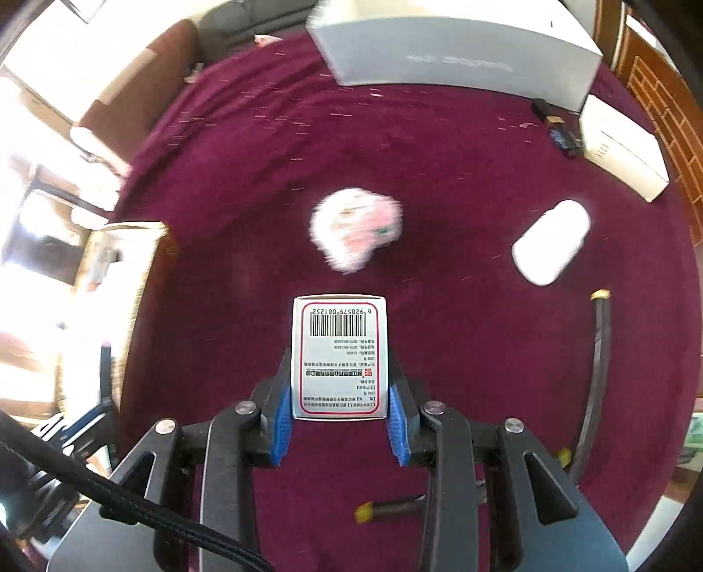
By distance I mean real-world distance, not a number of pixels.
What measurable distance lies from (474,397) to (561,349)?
75 millimetres

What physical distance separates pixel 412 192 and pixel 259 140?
20.0 cm

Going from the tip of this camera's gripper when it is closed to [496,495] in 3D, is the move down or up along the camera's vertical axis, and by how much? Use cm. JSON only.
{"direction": "down", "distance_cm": 2.1}

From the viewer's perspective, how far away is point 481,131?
0.656 feet

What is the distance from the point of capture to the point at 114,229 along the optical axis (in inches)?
11.75

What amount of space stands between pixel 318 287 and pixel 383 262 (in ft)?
0.173

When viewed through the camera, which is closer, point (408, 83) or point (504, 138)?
point (504, 138)

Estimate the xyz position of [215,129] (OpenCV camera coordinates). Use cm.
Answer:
(-18.7, -24.0, 32.0)

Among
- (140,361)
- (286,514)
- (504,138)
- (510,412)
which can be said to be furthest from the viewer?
(140,361)

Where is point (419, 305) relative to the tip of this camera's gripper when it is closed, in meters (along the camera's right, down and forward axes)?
(0.053, -0.026, 0.052)

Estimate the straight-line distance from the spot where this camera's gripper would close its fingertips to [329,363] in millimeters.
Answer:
34

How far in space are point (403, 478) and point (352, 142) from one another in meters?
0.289

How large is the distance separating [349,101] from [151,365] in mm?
371

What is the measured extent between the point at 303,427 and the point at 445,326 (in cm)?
12.6

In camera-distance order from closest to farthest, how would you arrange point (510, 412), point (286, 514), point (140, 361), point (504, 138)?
1. point (510, 412)
2. point (286, 514)
3. point (504, 138)
4. point (140, 361)

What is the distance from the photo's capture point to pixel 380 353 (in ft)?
0.324

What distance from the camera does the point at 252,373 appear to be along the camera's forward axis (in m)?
0.206

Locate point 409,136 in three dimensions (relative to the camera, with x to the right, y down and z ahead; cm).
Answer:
(6.4, -14.5, 22.0)

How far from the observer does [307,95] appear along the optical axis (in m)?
0.279

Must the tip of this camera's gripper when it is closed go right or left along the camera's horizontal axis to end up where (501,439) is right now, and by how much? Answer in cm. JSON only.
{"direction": "right", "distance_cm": 4.7}

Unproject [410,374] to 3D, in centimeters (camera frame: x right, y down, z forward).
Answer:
(4.6, 5.6, 17.1)

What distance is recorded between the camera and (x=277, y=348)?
0.205m

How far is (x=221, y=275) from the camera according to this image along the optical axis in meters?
0.241

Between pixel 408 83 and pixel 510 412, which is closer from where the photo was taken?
pixel 510 412

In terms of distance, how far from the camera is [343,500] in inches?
6.21

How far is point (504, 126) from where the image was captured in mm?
194

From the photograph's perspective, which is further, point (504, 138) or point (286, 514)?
point (504, 138)
